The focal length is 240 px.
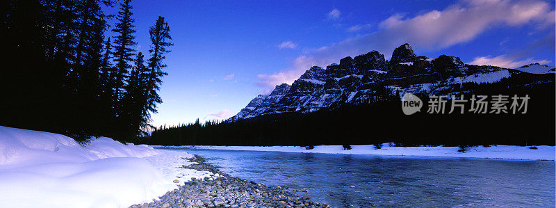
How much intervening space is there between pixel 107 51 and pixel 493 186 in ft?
109

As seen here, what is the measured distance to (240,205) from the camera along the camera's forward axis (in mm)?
7609

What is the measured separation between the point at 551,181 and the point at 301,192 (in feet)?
48.7

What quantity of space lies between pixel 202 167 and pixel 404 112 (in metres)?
71.4

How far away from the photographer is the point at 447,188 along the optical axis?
11344mm

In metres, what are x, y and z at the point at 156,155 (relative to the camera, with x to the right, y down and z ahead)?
(-13.42, 5.69, 26.62)

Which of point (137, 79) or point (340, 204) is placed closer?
point (340, 204)

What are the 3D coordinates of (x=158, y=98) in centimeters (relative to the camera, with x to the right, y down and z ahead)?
(-1499, -70, 3027)

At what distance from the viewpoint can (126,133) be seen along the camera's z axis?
25.6m

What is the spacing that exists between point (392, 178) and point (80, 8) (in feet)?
84.8

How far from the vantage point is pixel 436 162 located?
28.4m

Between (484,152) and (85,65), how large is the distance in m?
55.7

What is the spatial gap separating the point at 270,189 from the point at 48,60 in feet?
37.8

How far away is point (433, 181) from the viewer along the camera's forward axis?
1345 cm

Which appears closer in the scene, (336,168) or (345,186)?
(345,186)

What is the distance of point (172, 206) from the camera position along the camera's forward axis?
6973 millimetres

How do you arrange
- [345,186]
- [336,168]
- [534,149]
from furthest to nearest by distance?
[534,149]
[336,168]
[345,186]

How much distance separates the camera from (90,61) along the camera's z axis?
17797 mm

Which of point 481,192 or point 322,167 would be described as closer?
point 481,192

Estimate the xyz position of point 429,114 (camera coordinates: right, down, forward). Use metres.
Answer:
(43.34, 2.99, 69.00)

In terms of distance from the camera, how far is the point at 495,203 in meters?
8.52

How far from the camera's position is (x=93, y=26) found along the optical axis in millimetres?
20578

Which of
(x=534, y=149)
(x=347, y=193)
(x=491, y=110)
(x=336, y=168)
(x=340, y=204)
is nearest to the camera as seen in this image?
(x=340, y=204)
